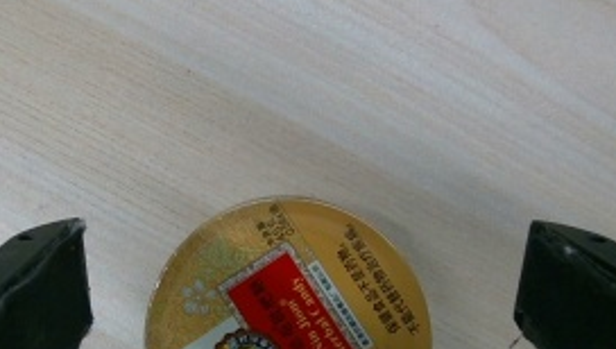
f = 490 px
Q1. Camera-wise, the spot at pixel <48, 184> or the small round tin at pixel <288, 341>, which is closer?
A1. The small round tin at pixel <288, 341>

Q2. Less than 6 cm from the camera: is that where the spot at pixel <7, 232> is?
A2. No

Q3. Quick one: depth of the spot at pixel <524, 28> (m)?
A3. 0.158 m

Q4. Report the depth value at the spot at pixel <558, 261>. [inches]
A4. 3.4 in

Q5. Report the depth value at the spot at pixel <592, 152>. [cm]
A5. 15.4 cm

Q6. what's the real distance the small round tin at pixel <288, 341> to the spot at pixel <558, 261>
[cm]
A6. 6.3 cm

